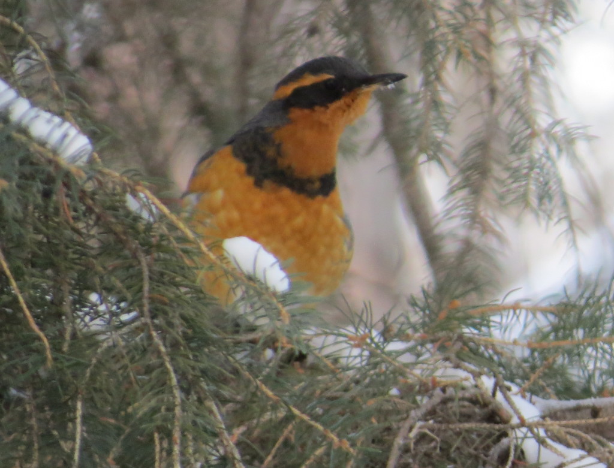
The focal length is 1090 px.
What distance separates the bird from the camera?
49.0 cm.

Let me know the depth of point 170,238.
31.2 cm.

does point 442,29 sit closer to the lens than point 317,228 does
Yes.

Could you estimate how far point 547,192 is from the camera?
44.0 cm.

